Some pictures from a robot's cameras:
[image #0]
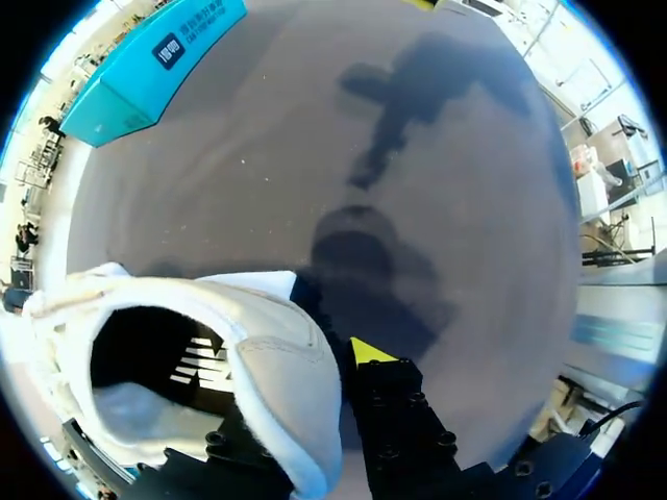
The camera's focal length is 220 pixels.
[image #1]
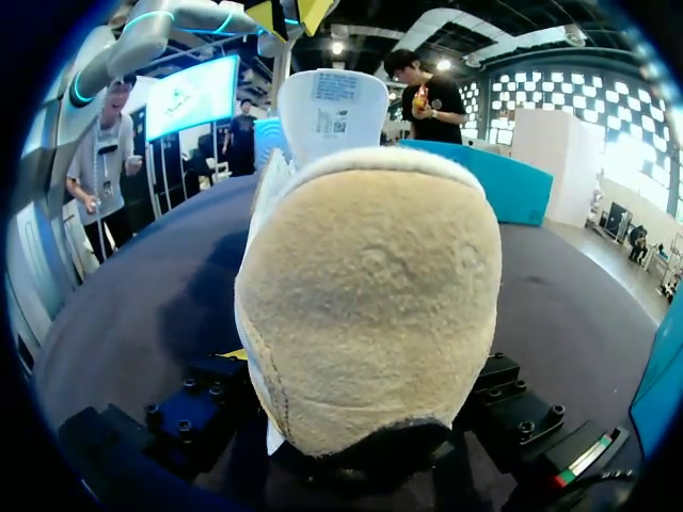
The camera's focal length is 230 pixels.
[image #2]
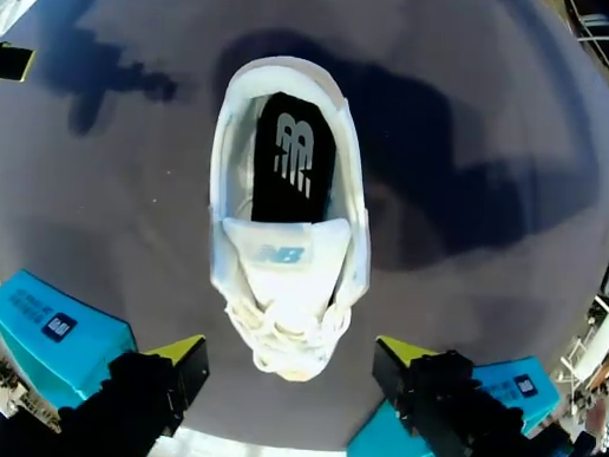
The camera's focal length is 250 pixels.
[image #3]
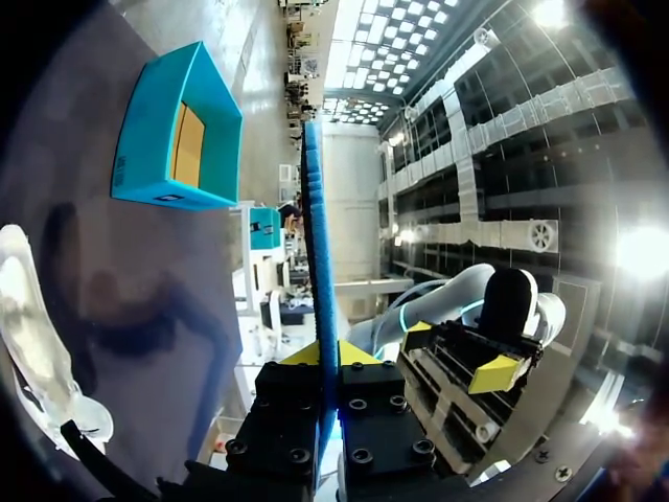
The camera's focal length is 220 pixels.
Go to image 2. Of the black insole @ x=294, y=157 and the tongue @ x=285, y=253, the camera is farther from the black insole.
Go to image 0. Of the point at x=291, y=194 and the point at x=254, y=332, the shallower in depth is the point at x=254, y=332.
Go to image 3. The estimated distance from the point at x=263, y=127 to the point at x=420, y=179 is 496.4 centimetres.
